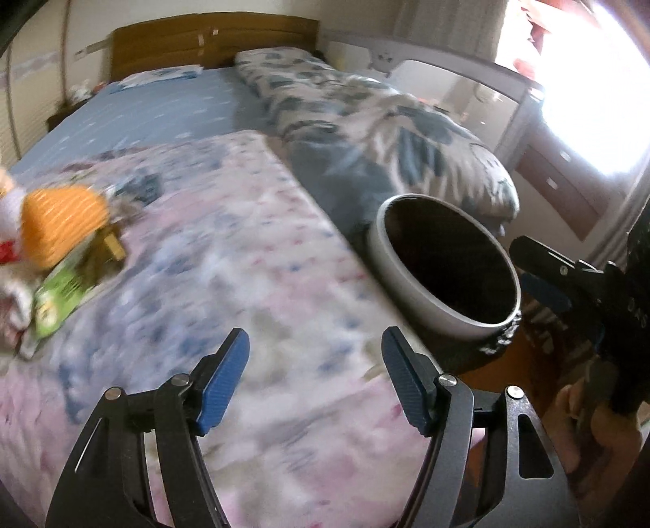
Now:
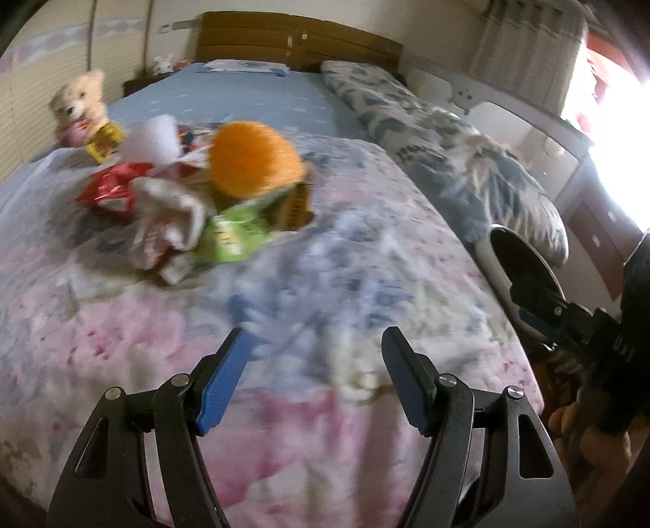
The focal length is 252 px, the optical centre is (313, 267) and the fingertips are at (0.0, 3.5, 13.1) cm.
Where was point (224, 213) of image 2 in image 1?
[43, 284]
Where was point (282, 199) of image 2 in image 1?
[90, 250]
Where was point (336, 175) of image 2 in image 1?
[180, 189]
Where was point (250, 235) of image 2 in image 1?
[65, 300]
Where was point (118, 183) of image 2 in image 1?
out of view
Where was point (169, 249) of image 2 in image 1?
[16, 329]
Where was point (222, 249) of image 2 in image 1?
[40, 324]
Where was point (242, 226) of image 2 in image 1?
[59, 292]
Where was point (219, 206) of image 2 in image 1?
[41, 277]
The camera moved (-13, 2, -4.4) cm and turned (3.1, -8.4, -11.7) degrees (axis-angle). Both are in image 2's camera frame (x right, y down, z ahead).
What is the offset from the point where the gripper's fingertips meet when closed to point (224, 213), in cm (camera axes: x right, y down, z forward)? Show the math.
Same point in image 1: (43, 284)
Lens distortion: too large to triangulate
Estimated depth ≈ 18.6 cm
Right of the camera ≈ -7.0 cm
Down from the camera ≈ -4.3 cm
From the fingertips = (right, down, depth) - fingertips = (-7.0, -4.3, 18.6) - (0.0, 3.5, 13.1) = (-7.0, -7.8, 5.5) cm
If I closed now, would that point be between the fingertips? no
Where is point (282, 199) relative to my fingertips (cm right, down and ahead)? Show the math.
Same point in image 1: (90, 250)
Lens distortion: too large to triangulate
Estimated depth ≈ 21.6 cm
Right of the camera ≈ -2.7 cm
Down from the camera ≈ -6.0 cm
From the fingertips = (right, down, depth) - fingertips = (-2.7, -6.0, 21.6) - (0.0, 3.5, 13.1) = (-2.7, -9.5, 8.5) cm
If I closed now, would that point be between the fingertips? no
